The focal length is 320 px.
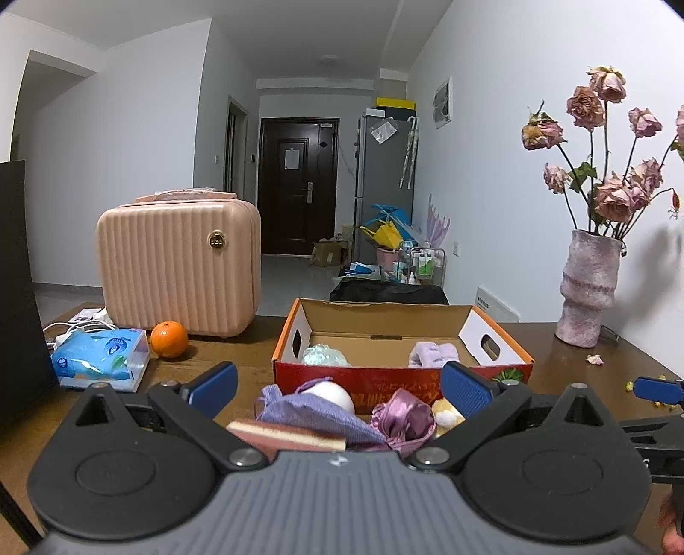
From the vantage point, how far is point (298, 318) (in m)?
0.515

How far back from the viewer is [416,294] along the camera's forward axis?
128.8 centimetres

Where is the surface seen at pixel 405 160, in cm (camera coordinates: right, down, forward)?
(62.8, -121.7, 289.4)

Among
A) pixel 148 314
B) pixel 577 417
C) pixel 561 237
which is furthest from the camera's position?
pixel 561 237

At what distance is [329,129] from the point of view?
4374 millimetres

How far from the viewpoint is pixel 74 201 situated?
2.370 m

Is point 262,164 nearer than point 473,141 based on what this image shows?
No

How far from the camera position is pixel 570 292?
545mm

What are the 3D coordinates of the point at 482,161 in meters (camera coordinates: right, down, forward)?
(0.760, -0.667, 1.505)

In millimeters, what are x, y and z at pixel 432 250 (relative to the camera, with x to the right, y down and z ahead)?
(614, -236, 2066)

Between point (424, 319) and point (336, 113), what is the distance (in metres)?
4.529

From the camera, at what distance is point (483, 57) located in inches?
50.86

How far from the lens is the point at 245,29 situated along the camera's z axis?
91.58 inches

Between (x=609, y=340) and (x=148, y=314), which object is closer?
(x=148, y=314)

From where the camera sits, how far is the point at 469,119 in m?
1.618

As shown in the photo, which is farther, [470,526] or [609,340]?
[609,340]

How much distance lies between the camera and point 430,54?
219.8 centimetres

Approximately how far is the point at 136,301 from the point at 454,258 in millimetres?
1823

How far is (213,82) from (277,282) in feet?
7.418

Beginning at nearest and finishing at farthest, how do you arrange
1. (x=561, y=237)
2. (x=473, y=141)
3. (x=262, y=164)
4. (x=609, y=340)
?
(x=609, y=340) → (x=561, y=237) → (x=473, y=141) → (x=262, y=164)

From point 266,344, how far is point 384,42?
3.472 m

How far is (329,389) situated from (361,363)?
0.184 meters

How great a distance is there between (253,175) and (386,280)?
282.3cm
